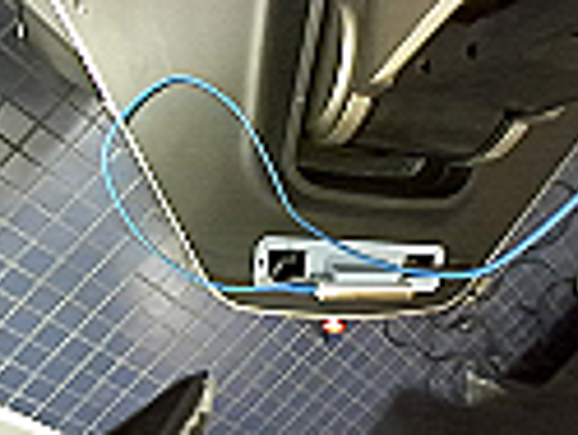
Input: Estimate how far the surface at [219, 173] lies from the surface at [321, 215] in the physical scene.
[1] 1 cm
[2] 11 cm
[3] 2 cm
[4] 5 cm
Output: 2
Input: From this vantage point, how far off is the surface at [71, 367]?
[1] 43 cm
[2] 75 cm
Output: 2
Input: Of the surface at [2, 340] and the surface at [432, 377], is the latter farther from the camera?
[1] No
[2] Yes
Output: 2
Input: how far is the surface at [432, 377] from the surface at [154, 173] in real life
[1] 14 cm
[2] 53 cm
[3] 101 cm
[4] 27 cm
Output: 3
Input: Give me the range from the camera to the surface at [154, 173].
[1] 89 cm
[2] 56 cm
[3] 36 cm
Output: 3
Input: Please report the distance between the lens and the surface at [219, 173].
[1] 71 cm
[2] 37 cm
Output: 2
